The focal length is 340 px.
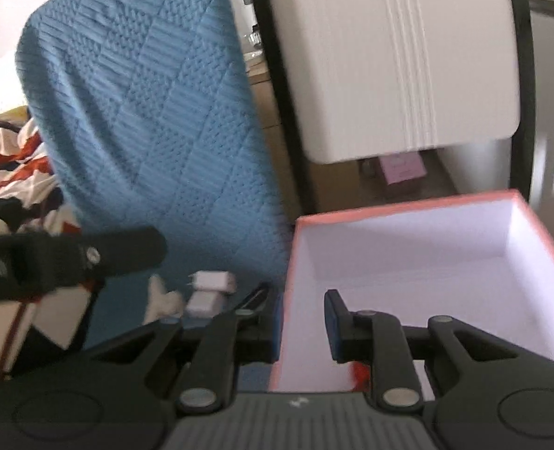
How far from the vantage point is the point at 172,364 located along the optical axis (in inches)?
3.03

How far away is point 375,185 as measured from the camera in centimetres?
124.0

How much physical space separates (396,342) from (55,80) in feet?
1.798

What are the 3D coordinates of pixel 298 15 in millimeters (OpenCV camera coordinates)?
(22, -238, 336)

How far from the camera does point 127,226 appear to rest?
52.1cm

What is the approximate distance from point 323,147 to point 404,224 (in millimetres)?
151

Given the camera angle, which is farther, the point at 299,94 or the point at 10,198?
the point at 10,198

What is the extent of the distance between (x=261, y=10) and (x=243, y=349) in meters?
0.372

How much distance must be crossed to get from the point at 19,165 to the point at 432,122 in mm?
1111

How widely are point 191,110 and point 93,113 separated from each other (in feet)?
0.525

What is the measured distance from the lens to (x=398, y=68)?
355 millimetres

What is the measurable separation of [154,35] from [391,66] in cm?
29.2

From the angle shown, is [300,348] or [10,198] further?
[10,198]

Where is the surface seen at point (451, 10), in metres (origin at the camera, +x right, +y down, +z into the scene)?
(0.201, -0.251, 0.303)

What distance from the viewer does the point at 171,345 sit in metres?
0.079

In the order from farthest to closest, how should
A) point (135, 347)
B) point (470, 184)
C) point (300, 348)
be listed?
point (470, 184)
point (300, 348)
point (135, 347)

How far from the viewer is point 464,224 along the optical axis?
42.2cm

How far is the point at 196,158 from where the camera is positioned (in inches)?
17.37

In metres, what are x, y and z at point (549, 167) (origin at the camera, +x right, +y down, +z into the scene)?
(0.430, -0.087, 0.408)

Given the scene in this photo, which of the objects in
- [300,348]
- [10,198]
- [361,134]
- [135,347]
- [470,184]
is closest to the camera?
[135,347]

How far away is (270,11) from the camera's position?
335 millimetres

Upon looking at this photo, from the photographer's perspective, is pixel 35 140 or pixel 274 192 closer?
pixel 274 192

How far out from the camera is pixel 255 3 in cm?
33.1
